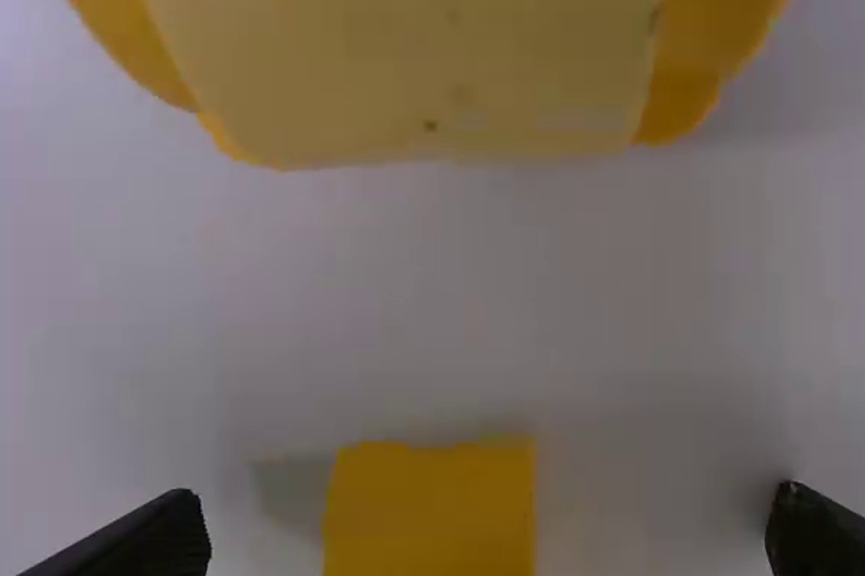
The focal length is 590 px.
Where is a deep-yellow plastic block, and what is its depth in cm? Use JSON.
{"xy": [430, 545], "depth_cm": 8.1}
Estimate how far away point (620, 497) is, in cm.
9.6
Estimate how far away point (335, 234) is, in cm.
8.1
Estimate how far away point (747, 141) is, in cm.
7.1
